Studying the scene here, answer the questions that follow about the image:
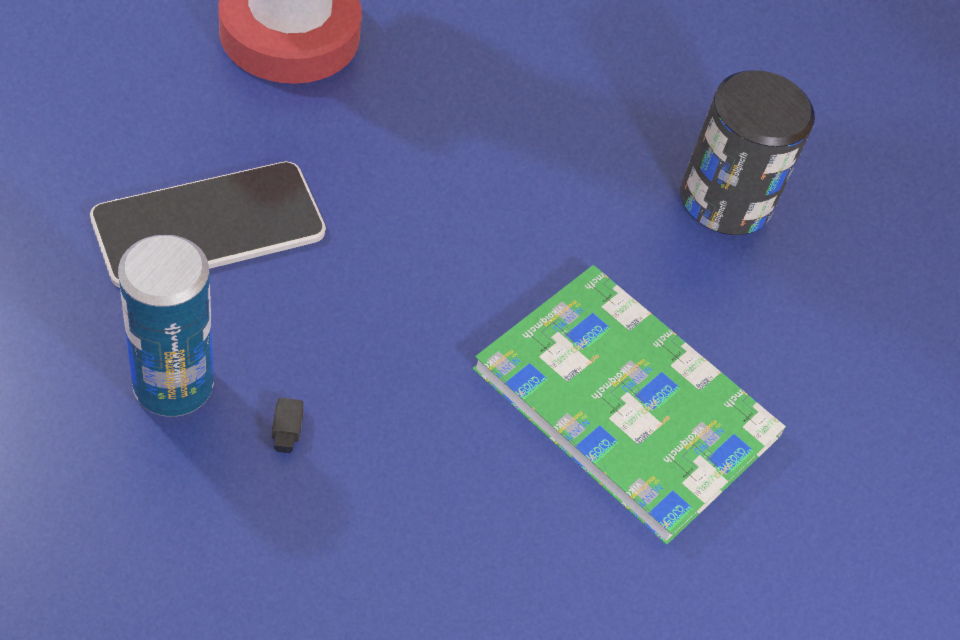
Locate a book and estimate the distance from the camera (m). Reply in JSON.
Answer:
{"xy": [629, 401], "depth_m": 0.984}

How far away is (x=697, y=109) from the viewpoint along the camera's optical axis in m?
1.176

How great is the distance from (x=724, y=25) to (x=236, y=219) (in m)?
0.472

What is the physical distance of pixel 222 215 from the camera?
1.040 meters

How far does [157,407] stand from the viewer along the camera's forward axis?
3.071ft

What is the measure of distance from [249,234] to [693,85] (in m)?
0.400

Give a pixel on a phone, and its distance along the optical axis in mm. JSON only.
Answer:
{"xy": [216, 216], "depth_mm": 1038}

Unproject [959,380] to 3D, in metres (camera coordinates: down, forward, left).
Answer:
(0.044, 1.051, -0.351)

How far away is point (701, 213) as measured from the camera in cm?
109.2

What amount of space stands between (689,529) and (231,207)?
1.311 ft

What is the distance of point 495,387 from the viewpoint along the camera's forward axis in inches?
39.12

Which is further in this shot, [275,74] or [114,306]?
[275,74]

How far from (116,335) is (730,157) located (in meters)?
0.451

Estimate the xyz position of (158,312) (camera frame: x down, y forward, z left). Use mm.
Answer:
(-4, 847, 190)

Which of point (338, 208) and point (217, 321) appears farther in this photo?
point (338, 208)

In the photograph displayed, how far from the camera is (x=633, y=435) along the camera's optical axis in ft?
3.177

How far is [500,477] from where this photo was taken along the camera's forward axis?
955 mm

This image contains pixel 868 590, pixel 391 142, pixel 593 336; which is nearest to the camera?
pixel 868 590

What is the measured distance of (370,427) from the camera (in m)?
0.964
